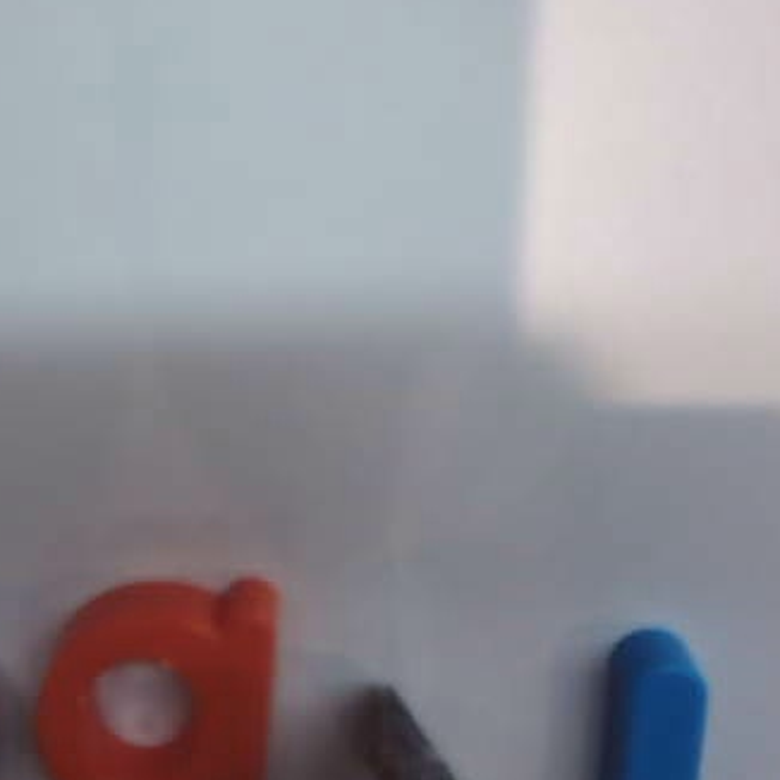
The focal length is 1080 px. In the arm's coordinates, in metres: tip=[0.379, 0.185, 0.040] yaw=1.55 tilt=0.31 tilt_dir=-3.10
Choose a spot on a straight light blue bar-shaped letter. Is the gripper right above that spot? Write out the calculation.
Straight light blue bar-shaped letter: pixel (649, 752)
Going straight down, the gripper lands at: (180, 714)
Error right in the picture ≈ 0.041 m
Error up in the picture ≈ -0.003 m
Picture right, in the arm's axes = (cos(yaw), sin(yaw)) = (cos(1.55), sin(1.55)) = (0.021, 1.000)
Picture up, in the arm's axes = (-sin(yaw), cos(yaw)) = (-1.000, 0.021)
Move = error right × picture right + error up × picture up = 0.041 × (0.021, 1.000) + (-0.003) × (-1.000, 0.021) = (0.004, 0.041) m
New position = tip + move = (0.379, 0.185) + (0.004, 0.041) = (0.383, 0.226) m
Distance to move = √(0.004² + 0.041²) = 0.041 m
Lined up (within 0.02 m)? 0.041 ≥ 0.02, so no
